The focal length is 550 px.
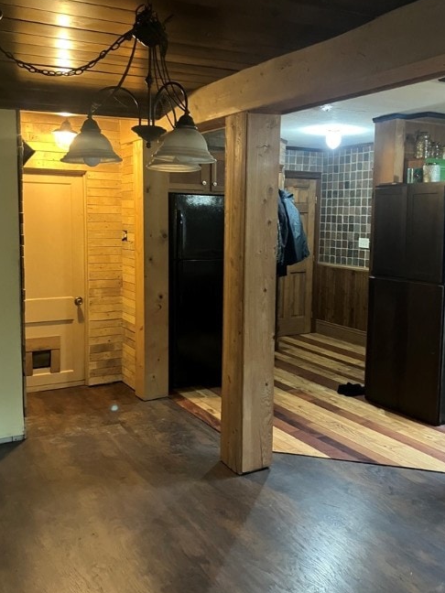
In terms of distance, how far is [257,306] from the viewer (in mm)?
3215

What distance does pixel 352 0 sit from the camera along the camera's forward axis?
79.2 inches

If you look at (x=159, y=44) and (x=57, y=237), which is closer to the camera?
(x=159, y=44)

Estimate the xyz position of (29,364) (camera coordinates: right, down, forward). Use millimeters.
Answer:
(-1673, 591, 4769)

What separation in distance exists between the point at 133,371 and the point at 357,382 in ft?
6.87

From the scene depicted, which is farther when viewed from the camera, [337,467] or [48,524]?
[337,467]

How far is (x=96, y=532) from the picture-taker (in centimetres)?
269

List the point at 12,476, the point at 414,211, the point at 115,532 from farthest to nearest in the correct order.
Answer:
the point at 414,211
the point at 12,476
the point at 115,532

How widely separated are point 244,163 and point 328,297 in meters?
4.30

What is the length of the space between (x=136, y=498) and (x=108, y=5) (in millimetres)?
2404

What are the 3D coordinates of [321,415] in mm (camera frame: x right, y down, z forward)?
(773, 928, 4315)

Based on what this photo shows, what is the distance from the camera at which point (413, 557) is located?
252 cm

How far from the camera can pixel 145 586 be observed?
7.54 feet

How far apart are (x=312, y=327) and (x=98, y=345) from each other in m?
3.32

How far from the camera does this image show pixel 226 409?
339 cm

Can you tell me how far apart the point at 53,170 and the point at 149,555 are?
3.24 metres

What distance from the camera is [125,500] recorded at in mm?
2994

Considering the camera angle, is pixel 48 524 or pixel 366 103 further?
pixel 366 103

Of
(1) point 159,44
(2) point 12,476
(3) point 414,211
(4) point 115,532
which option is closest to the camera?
(1) point 159,44

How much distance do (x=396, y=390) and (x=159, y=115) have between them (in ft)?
9.08

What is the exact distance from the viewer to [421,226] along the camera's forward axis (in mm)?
4118

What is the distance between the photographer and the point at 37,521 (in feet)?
9.13

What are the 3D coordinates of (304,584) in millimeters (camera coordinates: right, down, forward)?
(339, 1191, 2315)
